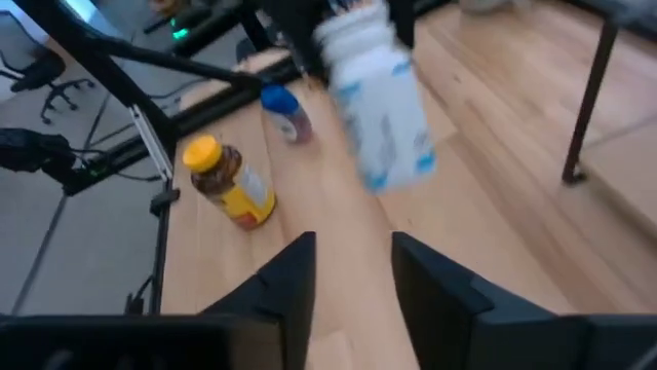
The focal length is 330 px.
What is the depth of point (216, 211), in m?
0.533
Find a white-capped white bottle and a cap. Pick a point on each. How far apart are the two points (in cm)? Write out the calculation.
White-capped white bottle: pixel (375, 93), depth ~ 15.1 cm
Cap: pixel (201, 154), depth ~ 39.6 cm
Gap in the image plane ~ 17.0 cm
Depth gap = 39.6 - 15.1 = 24.5 cm
Straight-line distance = sqrt(gap in the image plane**2 + depth gap**2) = sqrt(17.0**2 + 24.5**2) = 29.8 cm
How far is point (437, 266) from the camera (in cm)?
7.9
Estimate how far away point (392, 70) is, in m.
0.148
